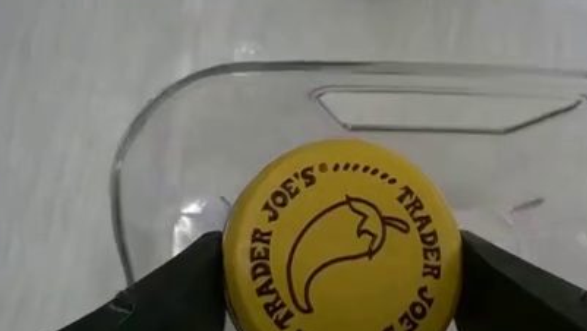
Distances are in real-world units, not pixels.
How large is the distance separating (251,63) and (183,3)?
0.045 meters

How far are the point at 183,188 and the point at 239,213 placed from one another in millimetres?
124

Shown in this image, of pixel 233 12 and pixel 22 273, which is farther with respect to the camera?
pixel 233 12

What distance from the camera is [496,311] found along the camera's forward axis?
81mm

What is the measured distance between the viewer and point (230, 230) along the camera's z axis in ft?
0.313

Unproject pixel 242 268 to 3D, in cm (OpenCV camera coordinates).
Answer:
(-1.0, 2.0, 9.1)

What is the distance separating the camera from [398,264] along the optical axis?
0.307 ft

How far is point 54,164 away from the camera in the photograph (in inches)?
8.42

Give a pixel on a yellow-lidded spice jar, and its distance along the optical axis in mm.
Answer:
(340, 262), 93 mm

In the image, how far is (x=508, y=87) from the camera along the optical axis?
0.788ft

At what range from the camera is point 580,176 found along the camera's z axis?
0.232 meters

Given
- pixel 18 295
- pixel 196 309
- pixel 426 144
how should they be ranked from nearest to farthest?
pixel 196 309, pixel 18 295, pixel 426 144

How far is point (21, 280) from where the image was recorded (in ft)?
0.661

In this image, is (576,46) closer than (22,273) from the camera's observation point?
No

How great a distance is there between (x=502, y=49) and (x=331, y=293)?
202mm

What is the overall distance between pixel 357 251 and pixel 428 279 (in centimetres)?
1.5

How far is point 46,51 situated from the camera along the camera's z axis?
22.6 centimetres

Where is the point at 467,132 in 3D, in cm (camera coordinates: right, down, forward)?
(8.5, -1.6, 23.3)
